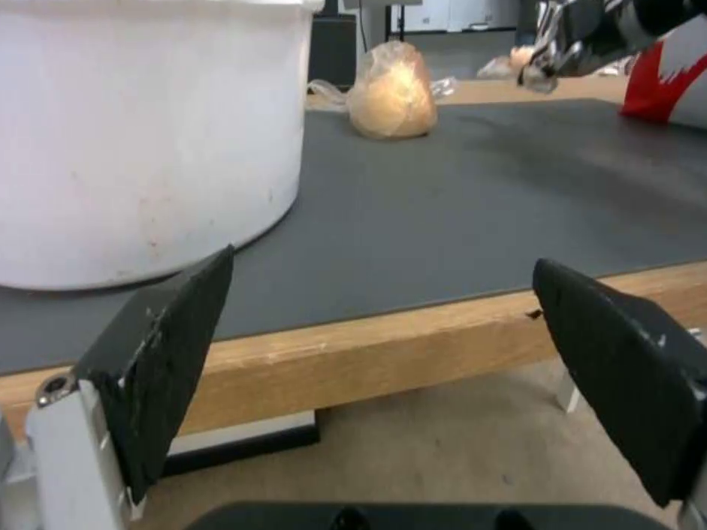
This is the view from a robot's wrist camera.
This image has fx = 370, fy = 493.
> What is the distance between the spot at <691, 438> and the spot at <528, 133>, measured point to point?
[A] 0.156 m [B] 0.245 m [C] 0.602 m [D] 0.384 m
D
> What is the distance between the spot at <94, 271> and the mat at <482, 203>, measured point to point?
[A] 0.390 m [B] 0.223 m [C] 0.128 m [D] 0.682 m
B
> What is the distance between the spot at <377, 348> and the table at <414, 332>, measured point to point?
0.016 m
> What is the distance between the spot at <602, 470> and the spot at <262, 88>, measured point to point?
[A] 0.558 m [B] 1.224 m
B
> Hey, which is nearer the camera, the mat at <482, 203> or the spot at <262, 88>?
[A] the spot at <262, 88> [B] the mat at <482, 203>
A
> Looking at this photo, what's the depth of the table at <414, 332>?
[A] 0.148 m [B] 0.037 m [C] 0.093 m [D] 0.059 m
A
> The spot at <602, 470>: more than 2.3 m from the lens or not?
[A] Yes [B] No
B
